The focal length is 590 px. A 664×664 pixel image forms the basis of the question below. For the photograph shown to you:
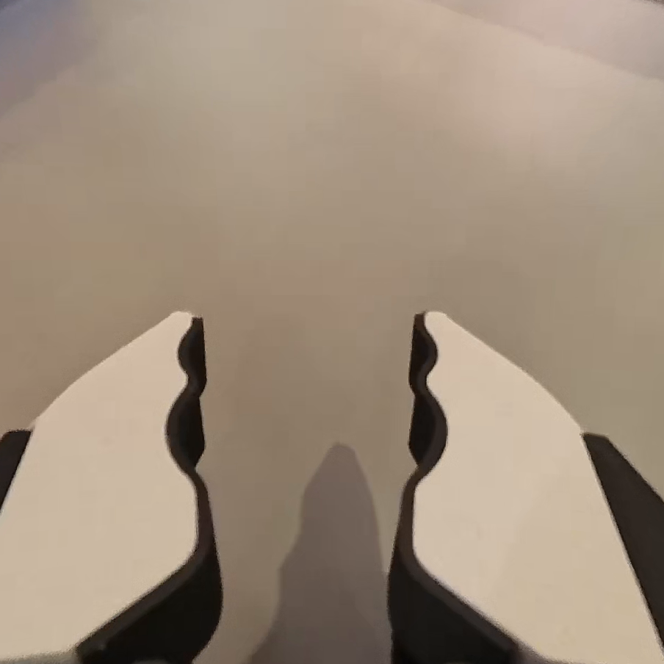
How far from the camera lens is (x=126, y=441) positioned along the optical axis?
0.09m

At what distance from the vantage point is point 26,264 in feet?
0.76

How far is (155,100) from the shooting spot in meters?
0.28

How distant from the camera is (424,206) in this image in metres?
0.24

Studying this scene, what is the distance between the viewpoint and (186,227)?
239 millimetres

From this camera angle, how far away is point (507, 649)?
6.2 centimetres

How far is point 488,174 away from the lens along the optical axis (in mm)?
251

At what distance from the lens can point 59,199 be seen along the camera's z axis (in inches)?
9.81

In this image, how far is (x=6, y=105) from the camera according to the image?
0.28 metres
